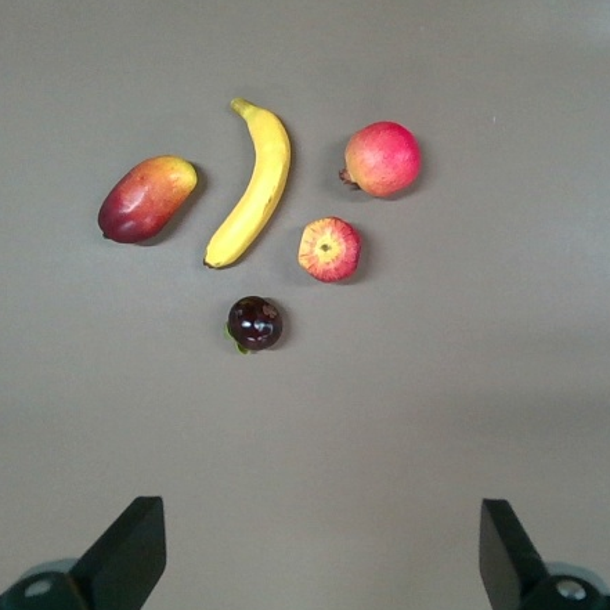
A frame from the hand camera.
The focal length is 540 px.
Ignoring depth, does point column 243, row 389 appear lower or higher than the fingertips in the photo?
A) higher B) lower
A
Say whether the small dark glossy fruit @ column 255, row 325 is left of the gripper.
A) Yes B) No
A
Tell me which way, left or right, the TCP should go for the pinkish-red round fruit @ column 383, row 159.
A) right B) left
A
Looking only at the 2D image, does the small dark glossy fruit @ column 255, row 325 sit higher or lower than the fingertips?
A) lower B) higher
B
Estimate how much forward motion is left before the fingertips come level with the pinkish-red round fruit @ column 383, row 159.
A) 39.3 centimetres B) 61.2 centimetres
A
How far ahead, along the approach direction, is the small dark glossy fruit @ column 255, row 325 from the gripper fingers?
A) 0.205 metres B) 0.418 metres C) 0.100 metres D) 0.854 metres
B
